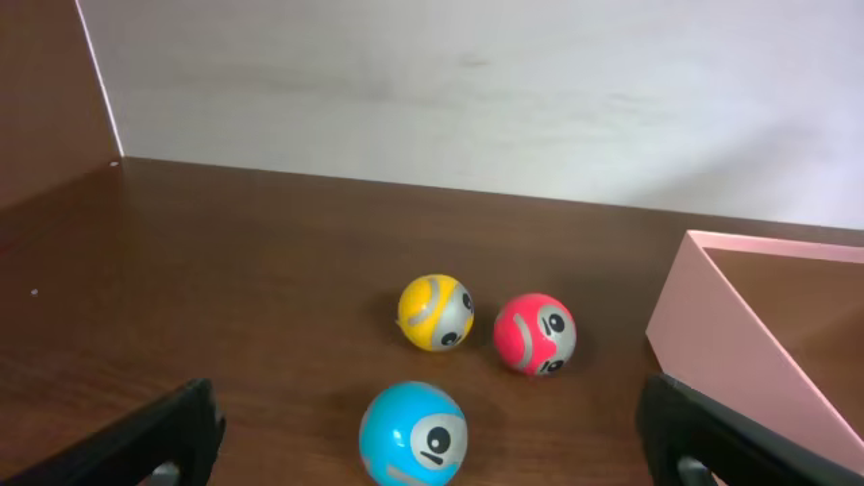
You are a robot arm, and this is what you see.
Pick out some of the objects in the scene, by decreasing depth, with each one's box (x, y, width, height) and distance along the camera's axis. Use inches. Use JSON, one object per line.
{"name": "yellow ball", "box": [398, 274, 76, 77], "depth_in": 12.6}
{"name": "red ball", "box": [494, 293, 82, 82], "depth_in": 12.0}
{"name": "pink box", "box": [647, 231, 217, 243], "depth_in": 9.5}
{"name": "blue ball", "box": [359, 382, 108, 103], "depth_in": 8.6}

